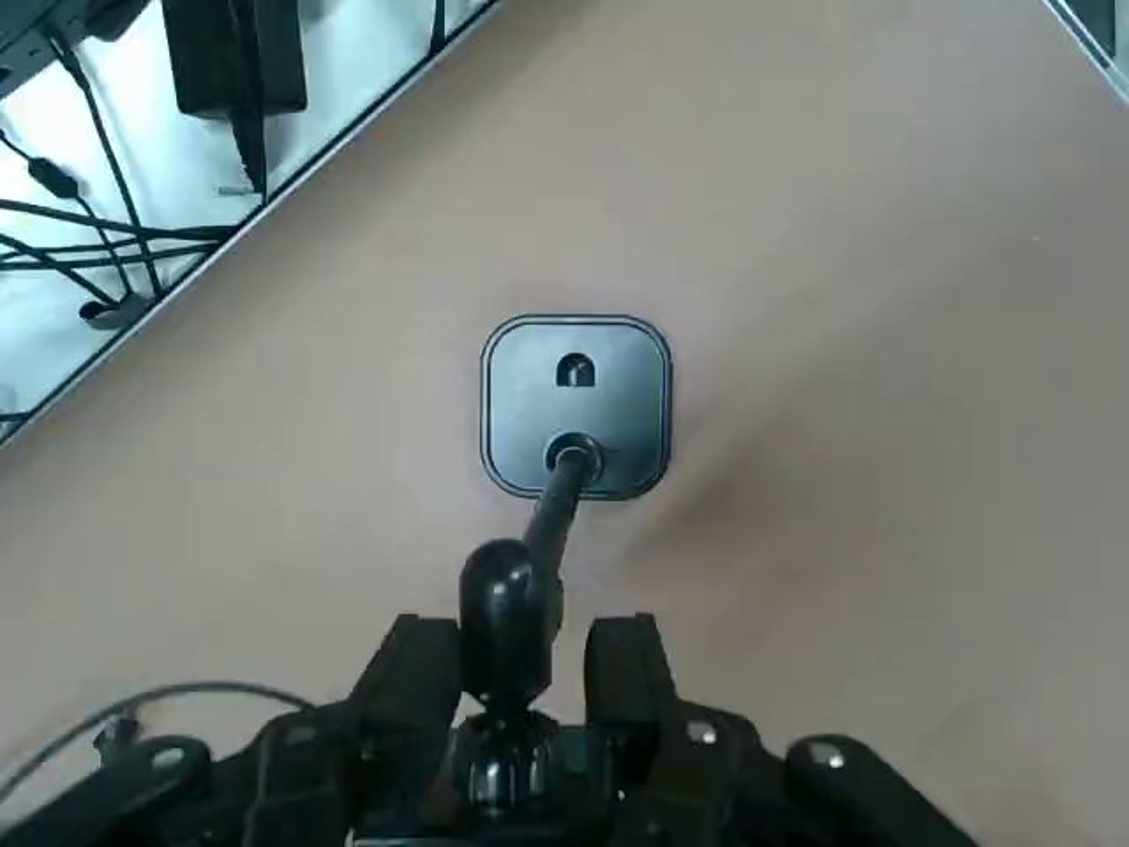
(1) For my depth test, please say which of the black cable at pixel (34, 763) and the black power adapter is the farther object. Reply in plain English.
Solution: The black cable is farther.
